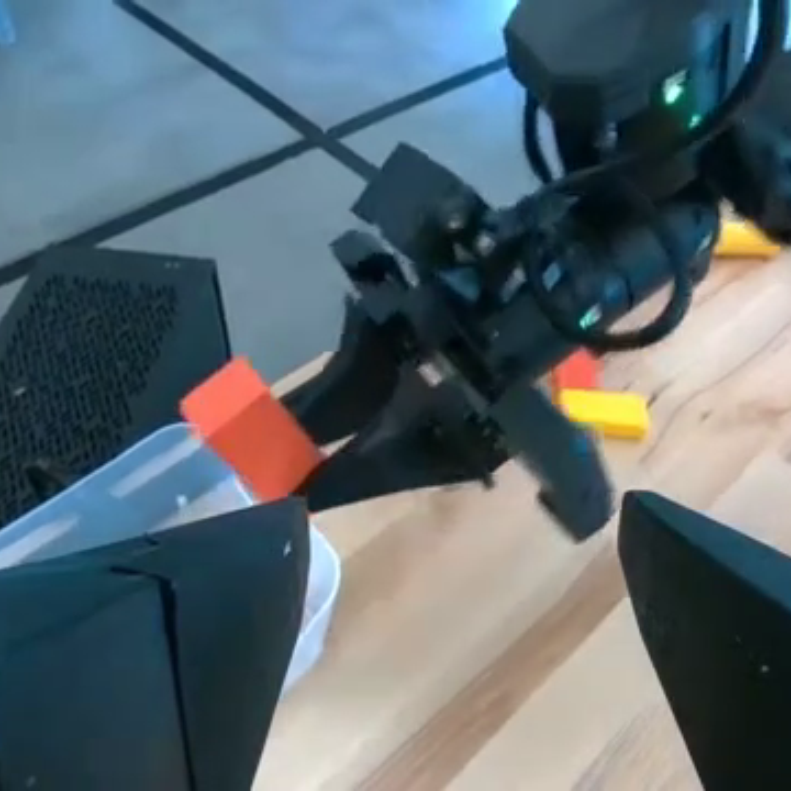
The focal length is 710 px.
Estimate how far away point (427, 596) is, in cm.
42.5
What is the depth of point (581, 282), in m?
0.268
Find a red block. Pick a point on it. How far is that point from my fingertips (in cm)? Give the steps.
Where the fingertips would meet: pixel (466, 527), depth ≈ 11.0 cm
Red block: pixel (249, 429), depth ≈ 28.1 cm
Ahead = object depth - fingertip depth = 28.1 - 11.0 = 17.1 cm
Right of the fingertips ≈ -7.0 cm
Down from the fingertips ≈ -0.9 cm
Distance = √(ahead² + right² + down²) = √(17.1² + (-7.0)² + (-0.9)²) = 18.5 cm
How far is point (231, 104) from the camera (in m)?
2.417
